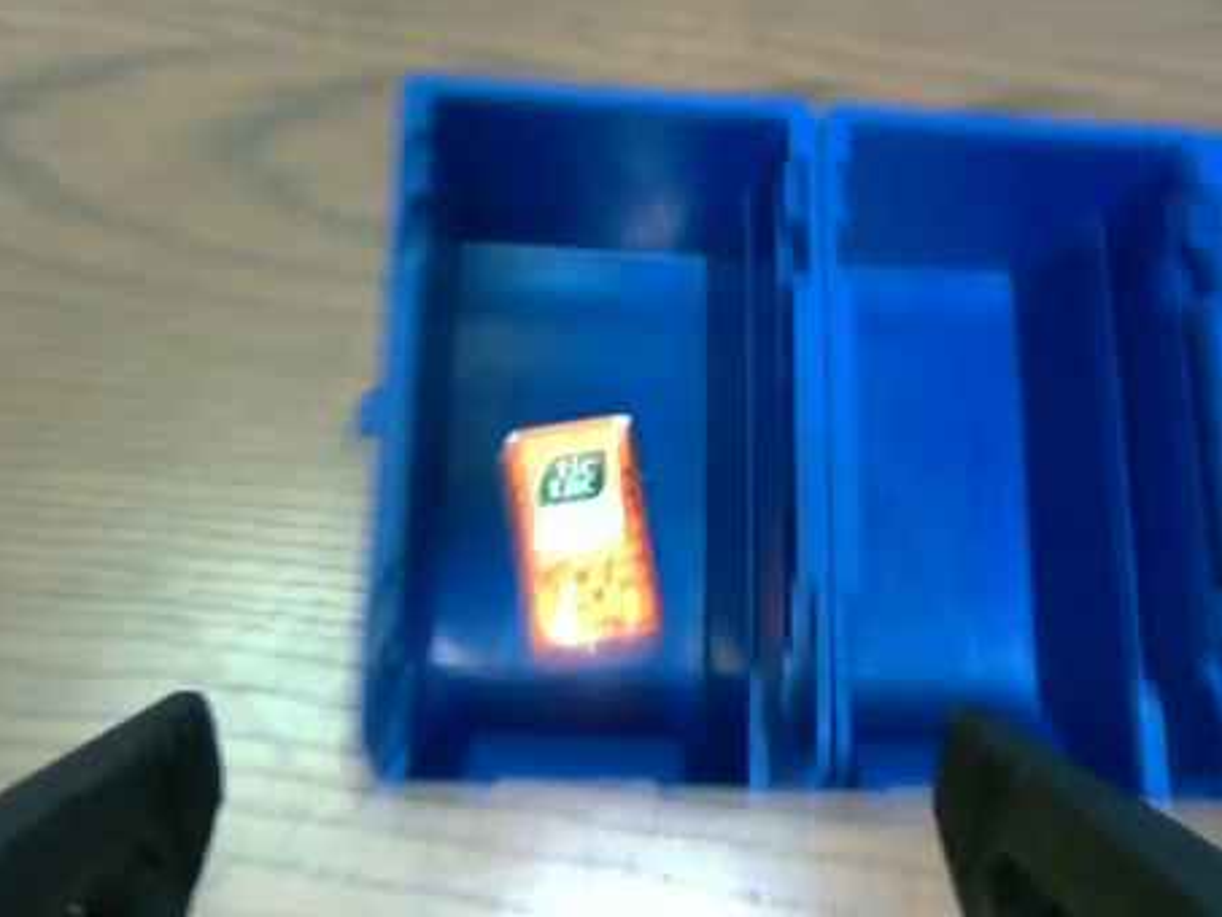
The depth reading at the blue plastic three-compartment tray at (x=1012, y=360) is 28.0 centimeters.
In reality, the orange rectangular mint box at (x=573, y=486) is 3.8 centimeters wide.
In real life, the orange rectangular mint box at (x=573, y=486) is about 6.5 centimeters long.
